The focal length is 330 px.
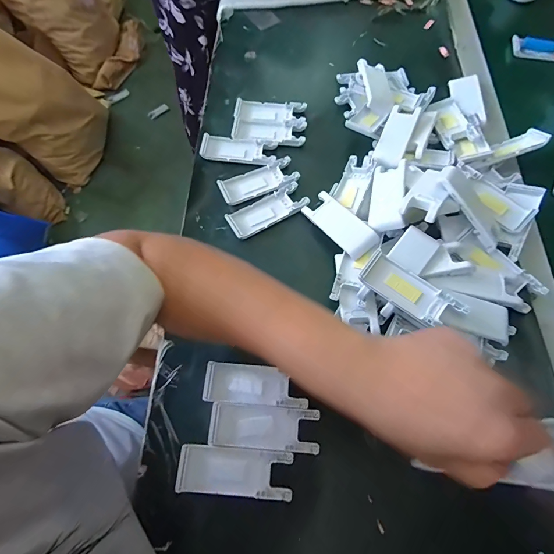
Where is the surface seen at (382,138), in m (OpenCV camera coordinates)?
(0.142, -0.187, 0.439)

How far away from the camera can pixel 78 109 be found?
1.16m

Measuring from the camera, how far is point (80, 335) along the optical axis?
18.5 cm

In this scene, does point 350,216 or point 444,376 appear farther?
point 350,216

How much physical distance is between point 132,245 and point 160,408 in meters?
0.18

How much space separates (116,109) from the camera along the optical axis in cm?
148.7

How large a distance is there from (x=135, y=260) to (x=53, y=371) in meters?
0.09

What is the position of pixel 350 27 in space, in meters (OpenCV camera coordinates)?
(0.129, -0.439, 0.573)

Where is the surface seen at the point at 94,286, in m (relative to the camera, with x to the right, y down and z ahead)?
(-0.110, 0.006, 0.197)

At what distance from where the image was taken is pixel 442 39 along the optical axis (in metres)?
0.55

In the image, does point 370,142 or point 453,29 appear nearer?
point 370,142

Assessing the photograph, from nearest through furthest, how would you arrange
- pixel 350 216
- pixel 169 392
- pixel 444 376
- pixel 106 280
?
pixel 444 376 < pixel 106 280 < pixel 169 392 < pixel 350 216

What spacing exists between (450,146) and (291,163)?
8.31 inches

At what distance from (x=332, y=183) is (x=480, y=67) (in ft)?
1.10

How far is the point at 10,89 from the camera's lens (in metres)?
1.00

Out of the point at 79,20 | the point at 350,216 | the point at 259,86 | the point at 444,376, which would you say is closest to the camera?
the point at 444,376

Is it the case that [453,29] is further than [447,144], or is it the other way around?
[453,29]

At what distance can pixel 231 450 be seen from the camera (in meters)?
0.31

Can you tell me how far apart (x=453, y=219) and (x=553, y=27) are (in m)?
0.70

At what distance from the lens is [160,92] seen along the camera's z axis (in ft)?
4.84

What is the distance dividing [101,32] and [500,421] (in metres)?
1.94

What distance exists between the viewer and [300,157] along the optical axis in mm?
460

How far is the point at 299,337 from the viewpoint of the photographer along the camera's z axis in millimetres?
212
